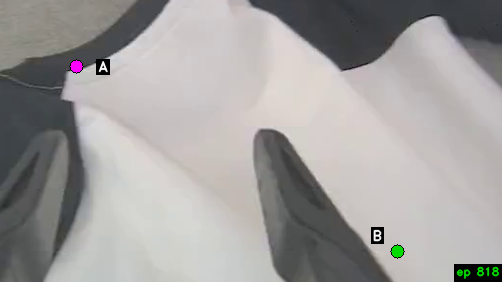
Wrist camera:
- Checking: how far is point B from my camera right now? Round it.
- 0.21 metres
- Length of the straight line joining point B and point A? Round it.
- 0.17 metres
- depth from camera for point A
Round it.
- 0.23 metres
